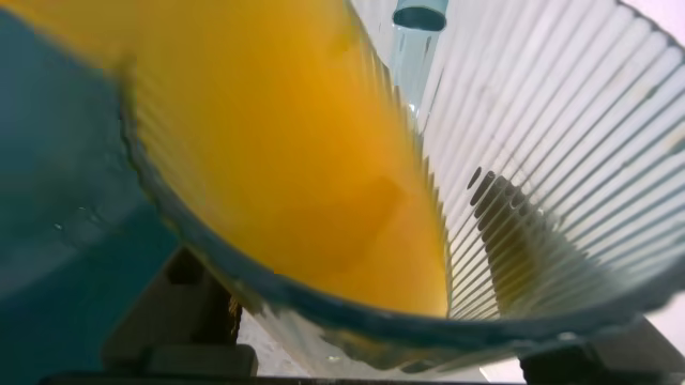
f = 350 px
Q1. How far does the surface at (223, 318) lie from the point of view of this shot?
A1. Roughly 8.0 centimeters from the viewpoint.

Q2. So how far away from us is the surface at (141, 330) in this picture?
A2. It's 6.7 centimeters away.

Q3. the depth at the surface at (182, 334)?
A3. Looks like 6.8 centimeters.

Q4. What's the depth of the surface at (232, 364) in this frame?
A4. I'd estimate 6.2 centimeters.

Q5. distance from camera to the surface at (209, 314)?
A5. 7.4 centimeters, roughly.

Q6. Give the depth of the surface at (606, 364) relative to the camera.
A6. Estimated at 6.6 centimeters.

